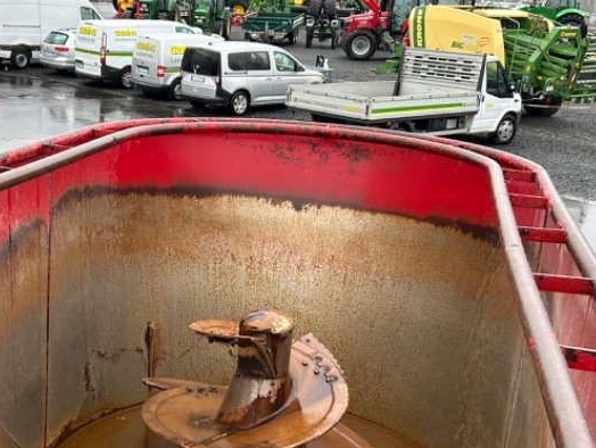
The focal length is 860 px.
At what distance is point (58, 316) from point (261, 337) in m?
1.56

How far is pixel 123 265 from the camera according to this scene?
20.2 feet

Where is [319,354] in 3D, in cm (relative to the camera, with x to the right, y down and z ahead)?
(12, 80, 528)

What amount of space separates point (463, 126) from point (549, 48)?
588 cm

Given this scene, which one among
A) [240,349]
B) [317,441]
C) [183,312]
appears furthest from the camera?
[183,312]

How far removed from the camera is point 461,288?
18.8 feet

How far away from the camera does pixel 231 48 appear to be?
18844 mm

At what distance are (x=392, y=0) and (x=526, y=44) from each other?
11942 millimetres

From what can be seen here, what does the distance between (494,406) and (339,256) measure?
1.70m

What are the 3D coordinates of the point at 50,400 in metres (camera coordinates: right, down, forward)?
(-1.55, 1.12, 5.21)

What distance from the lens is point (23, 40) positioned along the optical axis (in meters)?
23.4

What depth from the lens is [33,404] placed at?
4.96 metres

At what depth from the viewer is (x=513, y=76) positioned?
21735mm

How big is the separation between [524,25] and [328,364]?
20.7m

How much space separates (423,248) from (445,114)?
10.9m

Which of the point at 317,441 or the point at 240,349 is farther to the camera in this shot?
the point at 317,441

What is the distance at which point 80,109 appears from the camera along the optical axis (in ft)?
60.6

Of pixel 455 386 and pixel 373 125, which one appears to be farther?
pixel 373 125

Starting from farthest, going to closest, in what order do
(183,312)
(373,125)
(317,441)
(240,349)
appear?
(373,125) → (183,312) → (317,441) → (240,349)

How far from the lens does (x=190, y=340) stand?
6407 millimetres

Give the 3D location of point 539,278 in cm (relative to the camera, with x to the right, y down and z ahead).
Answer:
(98, 22, 366)

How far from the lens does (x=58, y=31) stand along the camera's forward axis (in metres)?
23.3

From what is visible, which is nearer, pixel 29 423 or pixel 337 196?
pixel 29 423
